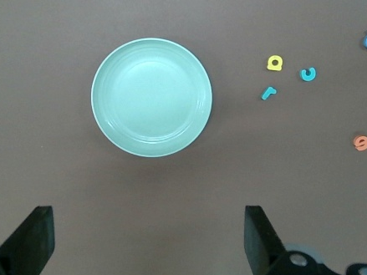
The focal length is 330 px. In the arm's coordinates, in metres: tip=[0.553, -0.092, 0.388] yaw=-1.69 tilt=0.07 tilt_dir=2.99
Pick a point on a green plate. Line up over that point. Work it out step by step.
Green plate: at (151, 97)
Where the gripper would land: (164, 90)
Gap right in the picture ≈ -0.023 m
Gap up in the picture ≈ -0.010 m
Picture right, in the arm's axes = (cos(yaw), sin(yaw)) = (cos(-1.69), sin(-1.69)) = (-0.119, -0.993)
Picture up, in the arm's axes = (-sin(yaw), cos(yaw)) = (0.993, -0.119)
Move = gap right · picture right + gap up · picture up = -0.023 · (-0.119, -0.993) + (-0.010) · (0.993, -0.119) = (-0.007, 0.024) m
Target = tip + move = (0.553, -0.092) + (-0.007, 0.024) = (0.546, -0.068) m
Distance to move = √((-0.007)² + 0.024²) = 0.025 m
Lined up to begin with (within 0.02 m)? 0.025 ≥ 0.02, so no
